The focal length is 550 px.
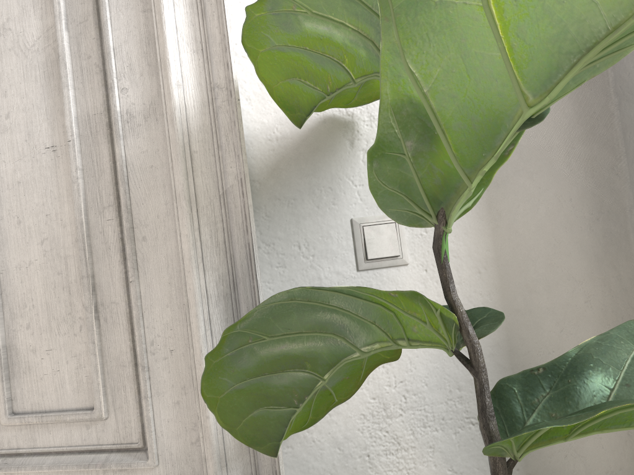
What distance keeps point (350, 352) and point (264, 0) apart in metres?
0.41

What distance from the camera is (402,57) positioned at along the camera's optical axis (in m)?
0.40

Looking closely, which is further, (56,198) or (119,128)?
(56,198)

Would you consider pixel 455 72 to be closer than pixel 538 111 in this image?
Yes

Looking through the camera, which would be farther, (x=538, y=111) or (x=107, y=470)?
(x=107, y=470)

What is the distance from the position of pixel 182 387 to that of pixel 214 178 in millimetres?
309

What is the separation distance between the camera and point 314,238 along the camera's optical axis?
0.82m

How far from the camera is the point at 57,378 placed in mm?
879

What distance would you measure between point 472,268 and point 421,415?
9.4 inches

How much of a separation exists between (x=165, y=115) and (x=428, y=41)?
0.51m

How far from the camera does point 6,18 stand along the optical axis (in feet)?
3.01

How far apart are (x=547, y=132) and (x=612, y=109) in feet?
0.41

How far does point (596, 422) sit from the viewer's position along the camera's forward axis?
41 cm

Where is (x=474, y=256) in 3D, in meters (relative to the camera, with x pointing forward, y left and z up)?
(0.86, -0.25, -0.02)

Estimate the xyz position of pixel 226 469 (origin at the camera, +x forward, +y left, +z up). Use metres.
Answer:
(0.78, 0.13, -0.32)

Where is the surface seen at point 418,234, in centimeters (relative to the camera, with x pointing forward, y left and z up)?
(85, -16, 1)

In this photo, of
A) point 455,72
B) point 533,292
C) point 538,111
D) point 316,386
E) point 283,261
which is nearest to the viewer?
point 455,72

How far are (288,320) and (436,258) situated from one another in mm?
199

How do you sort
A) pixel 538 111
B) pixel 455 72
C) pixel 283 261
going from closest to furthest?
pixel 455 72 < pixel 538 111 < pixel 283 261

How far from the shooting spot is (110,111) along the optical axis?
33.9 inches

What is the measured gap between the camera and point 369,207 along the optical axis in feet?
2.75

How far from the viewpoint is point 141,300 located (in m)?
0.82

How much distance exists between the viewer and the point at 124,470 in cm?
82
